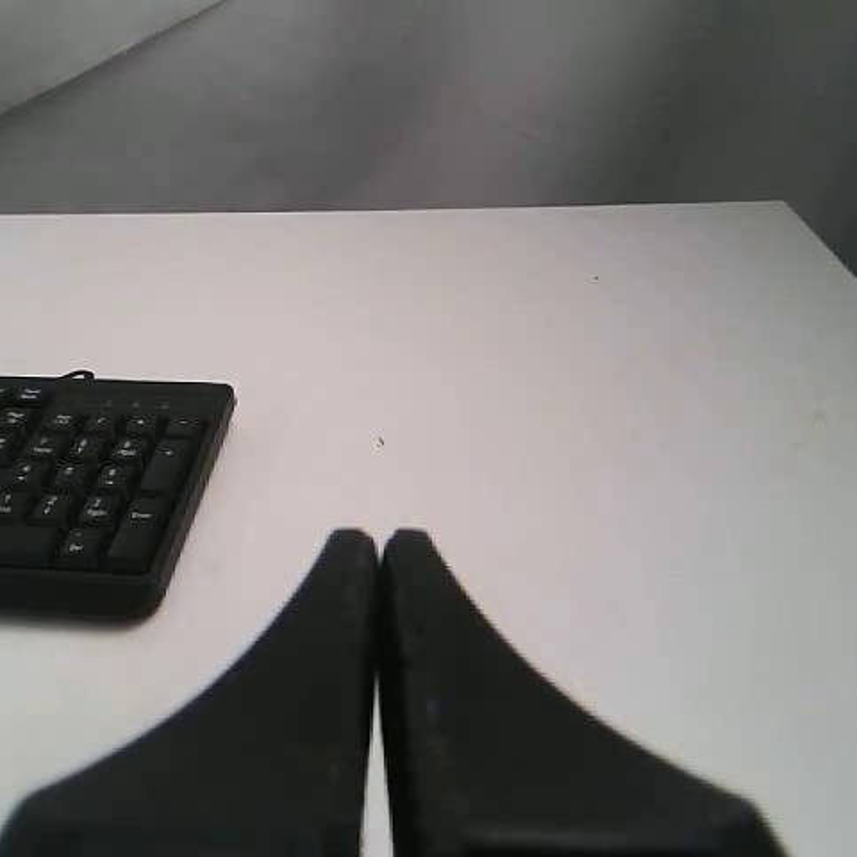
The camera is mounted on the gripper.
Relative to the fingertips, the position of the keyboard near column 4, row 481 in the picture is higher.
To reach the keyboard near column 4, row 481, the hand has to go left.
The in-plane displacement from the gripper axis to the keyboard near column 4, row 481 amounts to 155 mm to the left and 94 mm down.
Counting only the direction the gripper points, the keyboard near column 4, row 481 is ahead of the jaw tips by 243 mm.
